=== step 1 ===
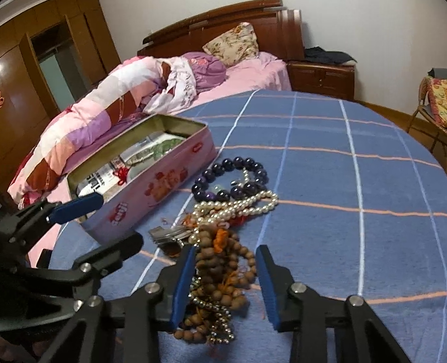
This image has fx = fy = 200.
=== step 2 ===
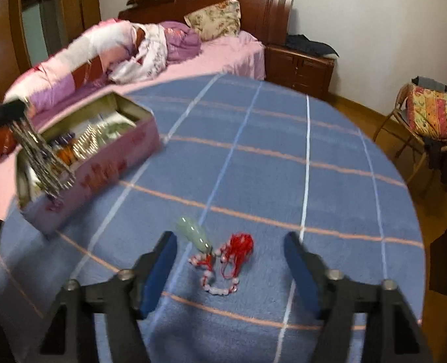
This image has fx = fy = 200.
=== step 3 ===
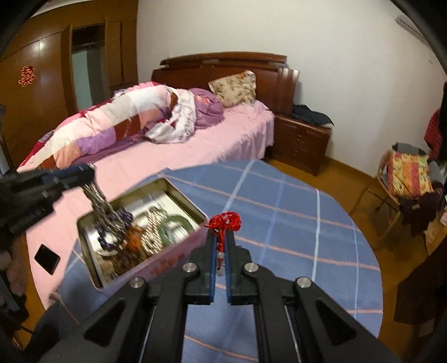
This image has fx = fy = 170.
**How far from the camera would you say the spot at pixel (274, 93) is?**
around 137.9 centimeters

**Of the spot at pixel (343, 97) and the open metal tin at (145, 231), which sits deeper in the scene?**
the spot at pixel (343, 97)

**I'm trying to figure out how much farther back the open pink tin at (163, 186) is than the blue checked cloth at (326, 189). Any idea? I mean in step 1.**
around 4.0 centimeters

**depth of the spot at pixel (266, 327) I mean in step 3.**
around 4.4 centimeters

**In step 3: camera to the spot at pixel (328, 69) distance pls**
around 110.0 centimeters

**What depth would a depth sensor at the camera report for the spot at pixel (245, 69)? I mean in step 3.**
around 139.4 centimeters

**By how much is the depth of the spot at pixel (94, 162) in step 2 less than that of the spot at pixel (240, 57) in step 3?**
120.5 centimeters

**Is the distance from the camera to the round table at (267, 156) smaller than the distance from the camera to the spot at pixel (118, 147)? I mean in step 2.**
no

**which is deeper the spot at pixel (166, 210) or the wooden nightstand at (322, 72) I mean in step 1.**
the wooden nightstand at (322, 72)

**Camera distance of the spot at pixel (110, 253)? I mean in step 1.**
around 10.6 centimeters

